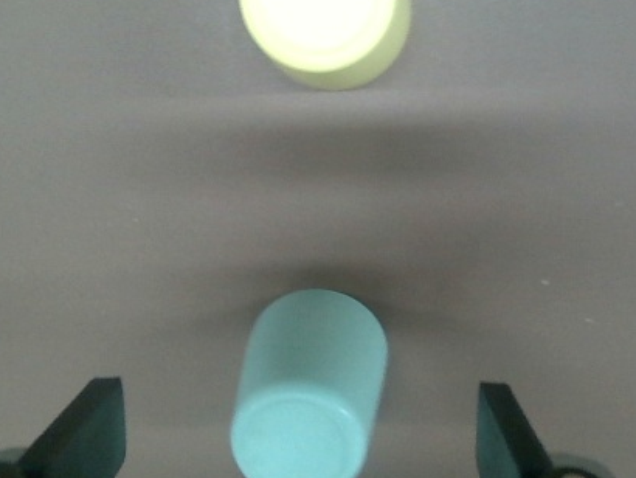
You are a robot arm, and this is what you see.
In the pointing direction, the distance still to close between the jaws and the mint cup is 4.0 in.
